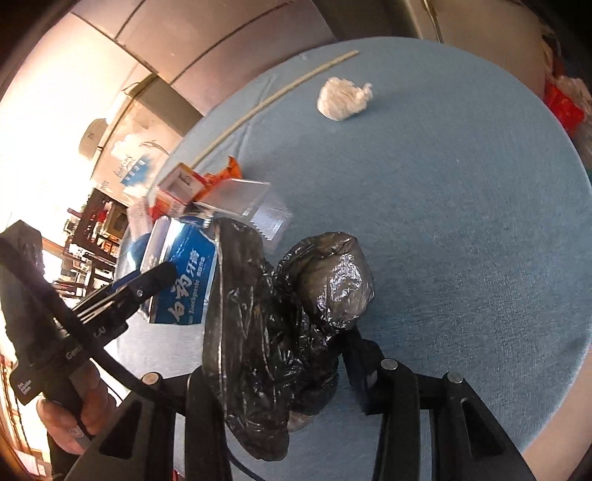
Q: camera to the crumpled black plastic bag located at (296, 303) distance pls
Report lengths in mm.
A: roughly 94 mm
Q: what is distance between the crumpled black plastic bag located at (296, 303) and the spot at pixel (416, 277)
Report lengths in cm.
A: roughly 8.2 cm
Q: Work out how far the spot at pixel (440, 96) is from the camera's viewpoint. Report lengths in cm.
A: roughly 16.1 cm
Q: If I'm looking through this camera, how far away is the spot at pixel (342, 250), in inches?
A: roughly 3.9 in
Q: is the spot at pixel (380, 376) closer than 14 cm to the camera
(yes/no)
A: yes
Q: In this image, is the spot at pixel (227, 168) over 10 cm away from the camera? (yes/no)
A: yes
